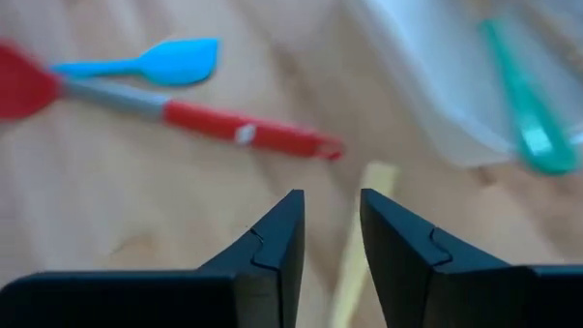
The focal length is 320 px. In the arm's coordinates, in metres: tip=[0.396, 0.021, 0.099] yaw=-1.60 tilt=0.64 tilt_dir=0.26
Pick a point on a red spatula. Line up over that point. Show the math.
Red spatula: pixel (31, 86)
Going straight down, the gripper lands at: (356, 218)
Offset right in the picture ~ -0.257 m
Offset up in the picture ~ 0.106 m
Picture right, in the arm's axes = (cos(yaw), sin(yaw)) = (cos(-1.60), sin(-1.60)) = (-0.029, -1.000)
Picture up, in the arm's axes = (-sin(yaw), cos(yaw)) = (1.000, -0.029)
Move = offset right * picture right + offset up * picture up = -0.257 * (-0.029, -1.000) + 0.106 * (1.000, -0.029) = (0.113, 0.254) m
New position = tip + move = (0.396, 0.021) + (0.113, 0.254) = (0.509, 0.275) m
Length of the move = sqrt(0.113**2 + 0.254**2) = 0.278 m
Lined up before the move (within 0.02 m)? 0.278 >= 0.02, so no
